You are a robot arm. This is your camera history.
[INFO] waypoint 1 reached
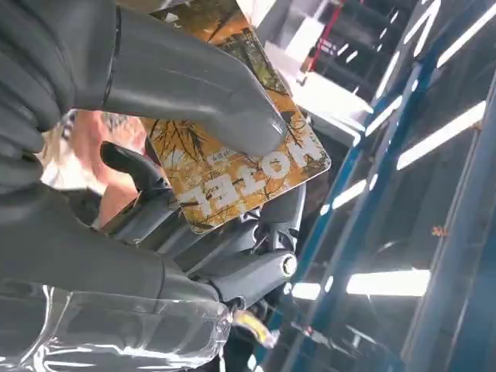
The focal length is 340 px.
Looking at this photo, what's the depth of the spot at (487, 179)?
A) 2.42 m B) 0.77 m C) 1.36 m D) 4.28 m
A

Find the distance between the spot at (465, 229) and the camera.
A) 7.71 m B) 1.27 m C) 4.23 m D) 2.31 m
D

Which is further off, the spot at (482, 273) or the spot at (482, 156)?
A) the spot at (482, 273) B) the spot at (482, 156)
B

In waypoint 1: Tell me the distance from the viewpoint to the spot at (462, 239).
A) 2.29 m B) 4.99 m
A

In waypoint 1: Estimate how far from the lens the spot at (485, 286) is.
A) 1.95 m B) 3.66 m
A

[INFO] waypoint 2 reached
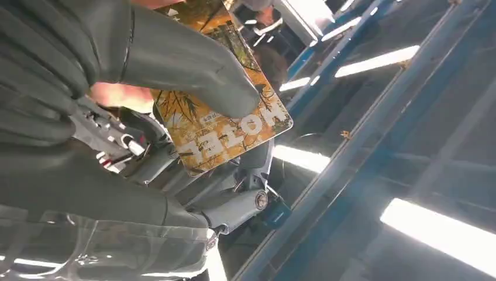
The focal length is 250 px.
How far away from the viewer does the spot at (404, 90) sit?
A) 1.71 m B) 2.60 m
B

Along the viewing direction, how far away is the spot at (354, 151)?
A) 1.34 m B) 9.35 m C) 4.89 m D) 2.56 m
D

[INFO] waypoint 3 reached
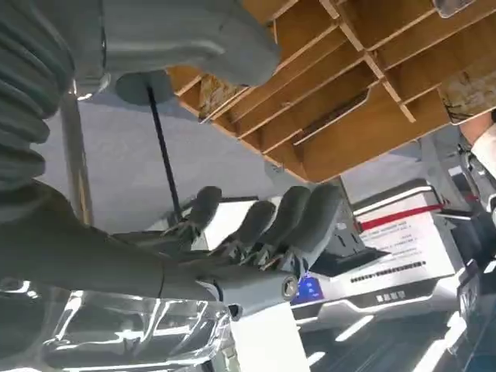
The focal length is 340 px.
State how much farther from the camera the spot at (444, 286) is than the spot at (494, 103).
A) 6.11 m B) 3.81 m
A

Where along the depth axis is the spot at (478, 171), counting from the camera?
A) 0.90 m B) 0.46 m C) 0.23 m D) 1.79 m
D

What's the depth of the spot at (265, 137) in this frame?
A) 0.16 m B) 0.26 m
B

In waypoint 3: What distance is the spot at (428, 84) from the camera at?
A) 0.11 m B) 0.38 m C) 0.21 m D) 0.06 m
C

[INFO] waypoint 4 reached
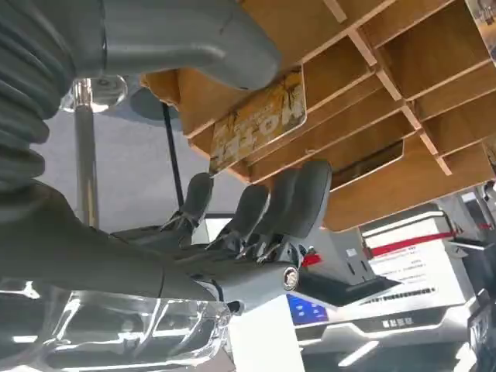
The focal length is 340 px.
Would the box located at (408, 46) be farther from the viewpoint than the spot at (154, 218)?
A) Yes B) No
B

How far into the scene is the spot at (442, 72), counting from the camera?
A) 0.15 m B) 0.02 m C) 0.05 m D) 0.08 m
A

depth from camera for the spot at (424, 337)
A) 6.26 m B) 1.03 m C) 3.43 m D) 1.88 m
A

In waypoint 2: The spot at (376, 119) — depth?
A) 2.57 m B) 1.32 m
A

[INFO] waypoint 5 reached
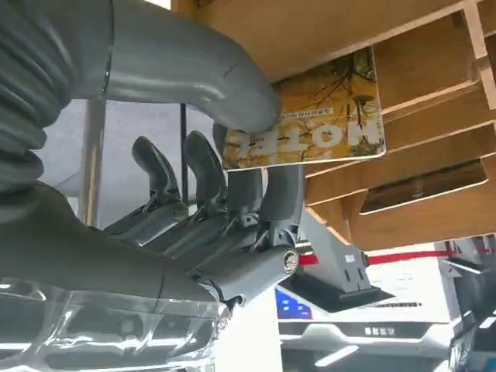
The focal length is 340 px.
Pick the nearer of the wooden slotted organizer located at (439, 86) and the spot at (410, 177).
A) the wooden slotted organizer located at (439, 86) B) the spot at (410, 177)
A

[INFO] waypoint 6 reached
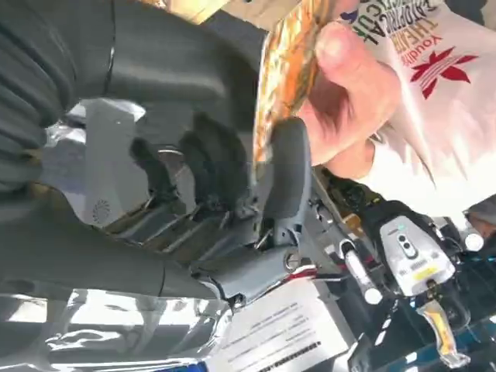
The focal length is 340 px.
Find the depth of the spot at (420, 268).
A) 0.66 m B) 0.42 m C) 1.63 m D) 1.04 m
C

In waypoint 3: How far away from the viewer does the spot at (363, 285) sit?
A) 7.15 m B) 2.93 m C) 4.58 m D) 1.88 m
A

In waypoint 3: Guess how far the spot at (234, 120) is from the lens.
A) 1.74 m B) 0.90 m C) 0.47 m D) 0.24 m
D

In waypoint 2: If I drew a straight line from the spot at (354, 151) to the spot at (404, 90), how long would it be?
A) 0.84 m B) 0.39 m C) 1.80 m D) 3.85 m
A

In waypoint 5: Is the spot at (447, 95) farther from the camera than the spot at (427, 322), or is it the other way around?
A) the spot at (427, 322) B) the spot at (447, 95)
A

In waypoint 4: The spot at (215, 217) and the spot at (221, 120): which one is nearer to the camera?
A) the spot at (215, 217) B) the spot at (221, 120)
B

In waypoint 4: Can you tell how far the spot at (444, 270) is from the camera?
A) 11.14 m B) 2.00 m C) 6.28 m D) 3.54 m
C

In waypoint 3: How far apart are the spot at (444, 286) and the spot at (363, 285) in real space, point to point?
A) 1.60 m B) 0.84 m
A

